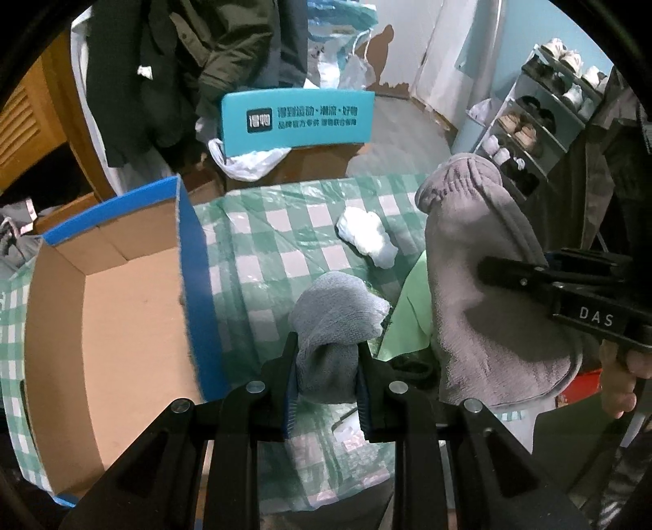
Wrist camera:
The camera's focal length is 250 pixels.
The actual distance between the open blue cardboard box at (122,310) and the point at (225,344) is close to 6in.
Looking through the camera, the open blue cardboard box at (122,310) is about 10in away.
The camera is separated from the point at (176,262) by 11in.
The small grey sock at (334,314) lies at roughly 4in from the camera.
The z-distance from the camera to the point at (518,323) is 5in.
Going straight from the light green sheet at (412,310) to the small grey sock at (334,314) covers 9in.
